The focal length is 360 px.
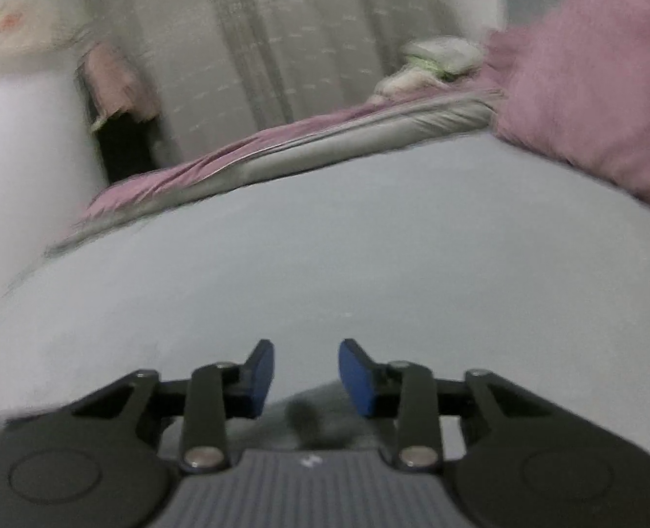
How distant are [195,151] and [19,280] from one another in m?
1.703

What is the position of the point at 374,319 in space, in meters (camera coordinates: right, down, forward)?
(0.043, 0.048, 0.305)

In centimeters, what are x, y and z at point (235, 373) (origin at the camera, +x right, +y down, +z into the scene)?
(-2.6, 3.2, 10.0)

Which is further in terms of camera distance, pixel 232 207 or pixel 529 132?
pixel 232 207

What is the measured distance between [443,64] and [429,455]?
5.879 feet

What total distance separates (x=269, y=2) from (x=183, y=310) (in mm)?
2344

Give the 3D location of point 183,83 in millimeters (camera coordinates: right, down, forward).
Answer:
(-996, -1293, 2222)

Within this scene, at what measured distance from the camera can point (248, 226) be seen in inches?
25.27

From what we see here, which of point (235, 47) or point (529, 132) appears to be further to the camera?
point (235, 47)

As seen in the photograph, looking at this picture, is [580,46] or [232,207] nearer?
[580,46]

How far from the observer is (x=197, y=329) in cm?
37.4

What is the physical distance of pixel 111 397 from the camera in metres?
0.072

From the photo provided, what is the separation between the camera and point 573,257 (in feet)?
0.927

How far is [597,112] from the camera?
0.333 m

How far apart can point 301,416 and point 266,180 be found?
84.4 cm

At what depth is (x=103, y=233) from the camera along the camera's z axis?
3.691 feet

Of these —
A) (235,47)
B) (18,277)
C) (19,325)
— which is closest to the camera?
(19,325)

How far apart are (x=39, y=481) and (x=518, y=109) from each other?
743 millimetres

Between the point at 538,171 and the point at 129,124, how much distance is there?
2.645 metres

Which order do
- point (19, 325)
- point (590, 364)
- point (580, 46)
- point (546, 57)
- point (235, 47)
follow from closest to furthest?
point (590, 364) < point (580, 46) < point (546, 57) < point (19, 325) < point (235, 47)

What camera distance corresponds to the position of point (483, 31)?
1.595 meters

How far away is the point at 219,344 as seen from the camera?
1.104 feet

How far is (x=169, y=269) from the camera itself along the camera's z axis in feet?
1.869
